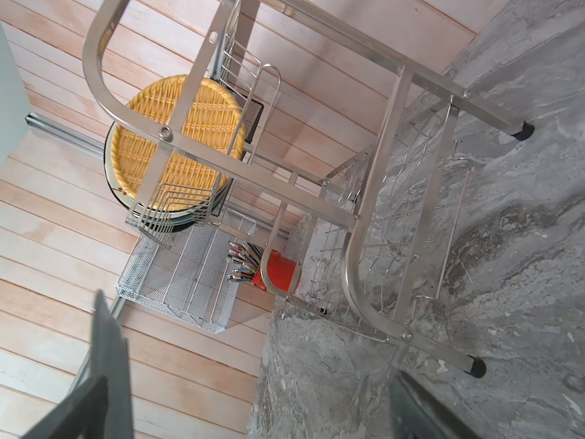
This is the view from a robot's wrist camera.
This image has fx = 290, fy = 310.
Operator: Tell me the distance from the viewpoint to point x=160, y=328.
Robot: 77.5 cm
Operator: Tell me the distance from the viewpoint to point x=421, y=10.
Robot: 49.8 cm
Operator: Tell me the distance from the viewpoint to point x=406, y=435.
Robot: 9.1 cm
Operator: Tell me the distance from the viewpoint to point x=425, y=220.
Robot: 30.0 cm
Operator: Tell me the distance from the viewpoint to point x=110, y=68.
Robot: 67.0 cm
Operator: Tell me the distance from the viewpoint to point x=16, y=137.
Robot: 79.8 cm
